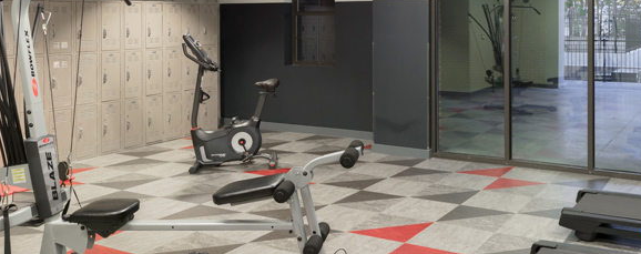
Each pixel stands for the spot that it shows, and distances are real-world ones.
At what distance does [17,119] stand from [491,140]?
4.83 metres

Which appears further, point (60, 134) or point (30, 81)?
point (60, 134)

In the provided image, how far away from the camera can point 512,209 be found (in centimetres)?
533

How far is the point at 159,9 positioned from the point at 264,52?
1.56 m

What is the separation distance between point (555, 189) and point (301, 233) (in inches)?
122

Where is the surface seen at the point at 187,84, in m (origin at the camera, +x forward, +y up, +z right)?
(9.36, 0.58, -1.79)

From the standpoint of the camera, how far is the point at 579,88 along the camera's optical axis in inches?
253

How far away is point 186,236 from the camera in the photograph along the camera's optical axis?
502cm

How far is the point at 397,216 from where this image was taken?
5.30 meters

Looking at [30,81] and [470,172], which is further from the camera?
[470,172]

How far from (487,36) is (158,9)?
4.30m

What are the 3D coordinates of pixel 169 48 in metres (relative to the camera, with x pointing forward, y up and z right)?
(9.01, 1.04, -1.96)

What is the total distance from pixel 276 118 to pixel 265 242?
498 cm

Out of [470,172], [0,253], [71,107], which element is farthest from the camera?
[71,107]

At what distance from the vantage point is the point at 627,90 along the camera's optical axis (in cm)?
615

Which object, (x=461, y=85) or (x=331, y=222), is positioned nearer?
(x=331, y=222)

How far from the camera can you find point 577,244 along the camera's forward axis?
162 inches

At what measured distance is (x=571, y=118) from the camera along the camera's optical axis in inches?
257

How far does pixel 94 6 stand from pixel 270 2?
7.73ft

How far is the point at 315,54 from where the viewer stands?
9.44m

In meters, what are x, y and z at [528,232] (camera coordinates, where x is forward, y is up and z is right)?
(4.72, -0.78, 1.53)

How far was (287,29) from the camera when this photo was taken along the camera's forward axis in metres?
9.41

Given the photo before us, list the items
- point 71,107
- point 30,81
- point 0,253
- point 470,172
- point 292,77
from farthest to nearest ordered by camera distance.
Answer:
point 292,77
point 71,107
point 470,172
point 0,253
point 30,81
